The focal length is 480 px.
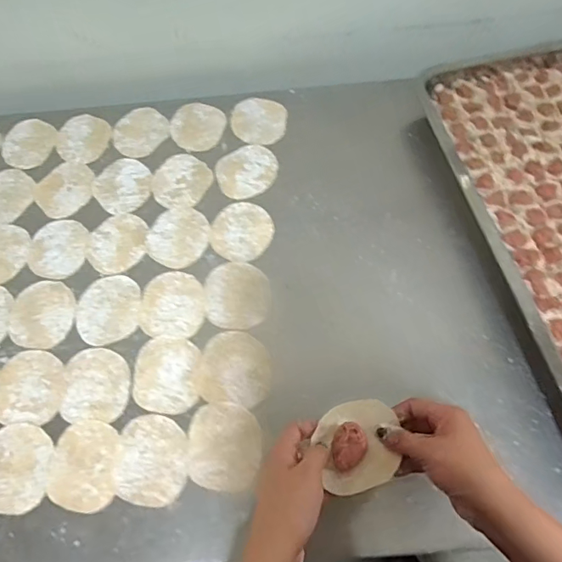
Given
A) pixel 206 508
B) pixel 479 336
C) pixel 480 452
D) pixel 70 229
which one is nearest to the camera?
pixel 480 452

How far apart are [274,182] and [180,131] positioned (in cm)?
16.2

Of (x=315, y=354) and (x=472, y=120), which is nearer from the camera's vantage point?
(x=315, y=354)

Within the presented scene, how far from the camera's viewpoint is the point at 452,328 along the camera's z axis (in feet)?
1.721

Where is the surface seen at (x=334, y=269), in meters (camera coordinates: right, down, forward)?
(0.064, -0.014, 0.574)

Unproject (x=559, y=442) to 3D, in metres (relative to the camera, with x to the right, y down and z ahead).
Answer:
(0.277, 0.161, 0.474)

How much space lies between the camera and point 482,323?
1.726 feet

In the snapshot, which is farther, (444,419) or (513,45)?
(513,45)

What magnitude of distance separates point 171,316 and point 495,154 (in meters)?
0.441

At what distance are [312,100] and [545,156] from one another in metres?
0.311

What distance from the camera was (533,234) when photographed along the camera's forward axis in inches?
21.25

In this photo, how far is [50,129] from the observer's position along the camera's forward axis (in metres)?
0.682

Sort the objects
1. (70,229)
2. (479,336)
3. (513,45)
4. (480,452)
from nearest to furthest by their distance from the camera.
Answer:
(480,452)
(479,336)
(70,229)
(513,45)

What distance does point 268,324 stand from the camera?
54.3 cm

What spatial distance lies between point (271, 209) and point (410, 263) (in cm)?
18.6

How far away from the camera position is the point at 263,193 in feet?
2.035

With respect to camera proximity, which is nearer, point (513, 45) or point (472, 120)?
point (472, 120)

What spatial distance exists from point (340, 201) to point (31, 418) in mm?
433

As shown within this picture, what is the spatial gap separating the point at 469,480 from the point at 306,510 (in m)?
0.124

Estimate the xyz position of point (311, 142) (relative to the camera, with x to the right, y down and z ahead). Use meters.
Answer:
(0.041, -0.188, 0.648)

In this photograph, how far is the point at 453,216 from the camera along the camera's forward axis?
1.905 feet

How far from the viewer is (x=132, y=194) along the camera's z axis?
630mm

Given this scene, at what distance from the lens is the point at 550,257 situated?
1.734 ft
